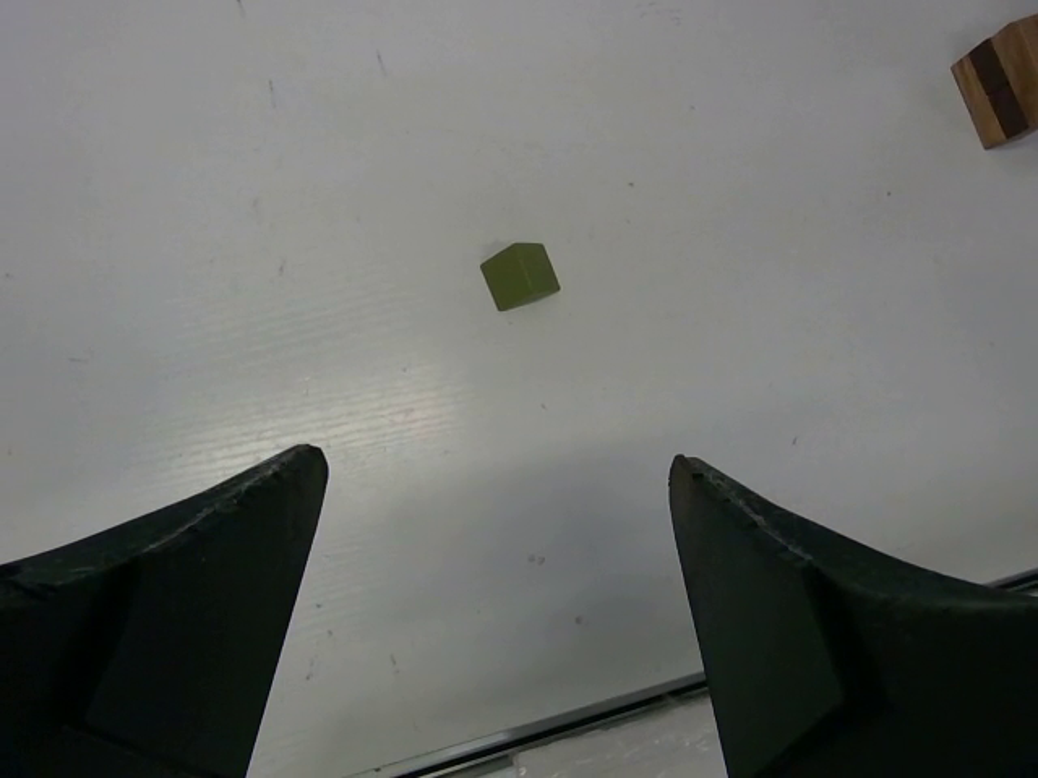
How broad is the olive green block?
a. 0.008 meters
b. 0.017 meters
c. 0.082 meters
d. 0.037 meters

d.

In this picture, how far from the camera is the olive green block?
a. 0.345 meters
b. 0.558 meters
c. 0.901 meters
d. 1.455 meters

a.

